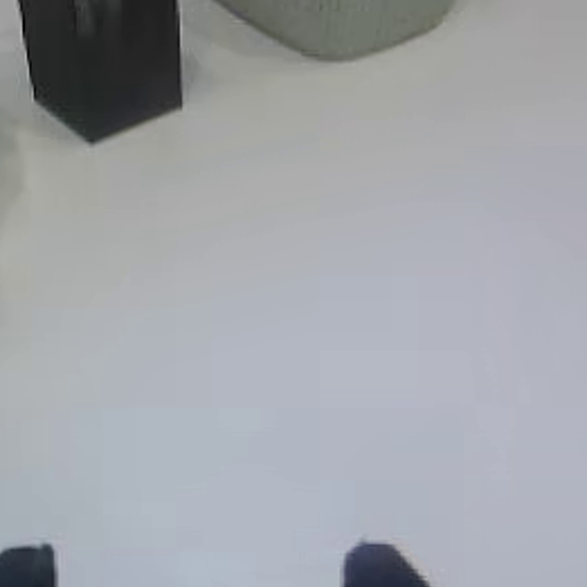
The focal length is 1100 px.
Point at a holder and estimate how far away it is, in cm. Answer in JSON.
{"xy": [102, 32], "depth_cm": 64.2}
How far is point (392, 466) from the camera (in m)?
0.488
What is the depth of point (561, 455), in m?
0.490
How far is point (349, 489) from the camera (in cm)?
48.0
